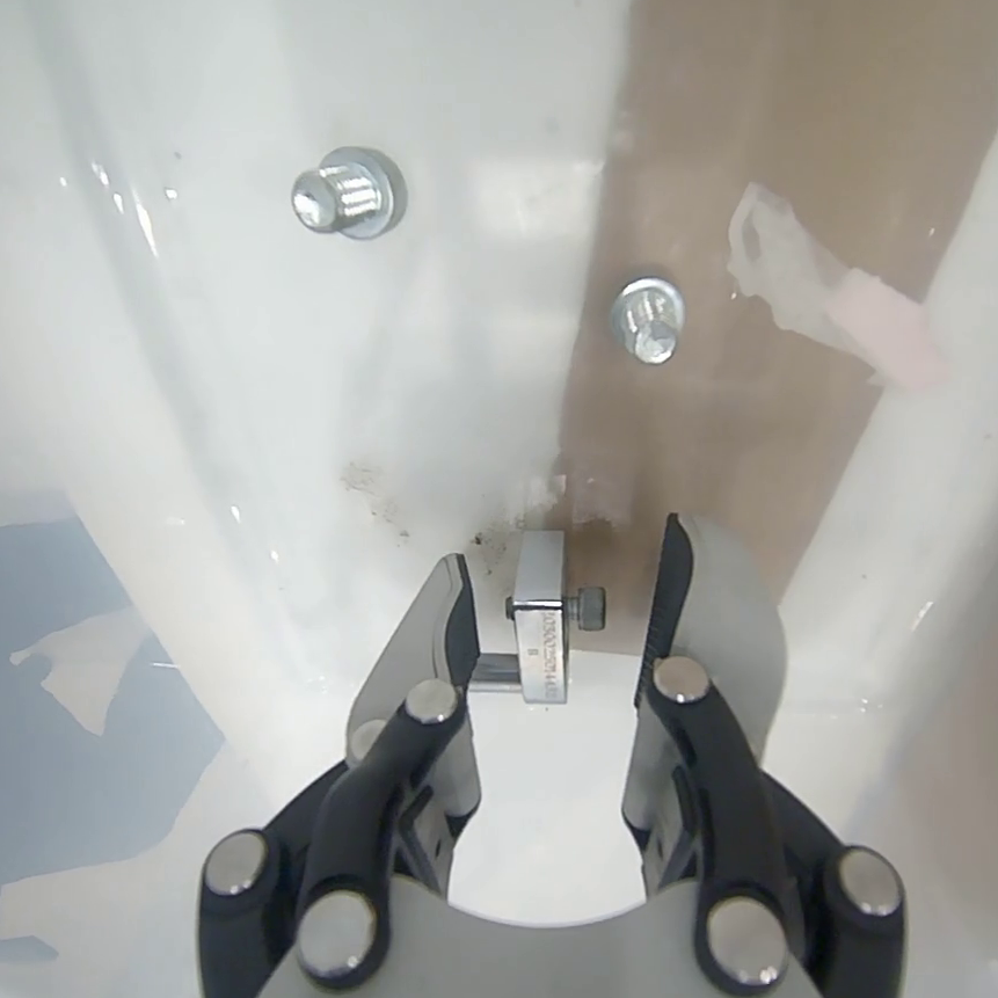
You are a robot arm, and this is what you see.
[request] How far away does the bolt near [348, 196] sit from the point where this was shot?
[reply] 8.4 centimetres.
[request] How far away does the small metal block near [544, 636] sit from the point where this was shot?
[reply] 11.6 centimetres.
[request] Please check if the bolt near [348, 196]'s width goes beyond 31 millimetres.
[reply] Nope.
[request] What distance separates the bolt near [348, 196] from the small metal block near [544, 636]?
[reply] 8.6 centimetres.
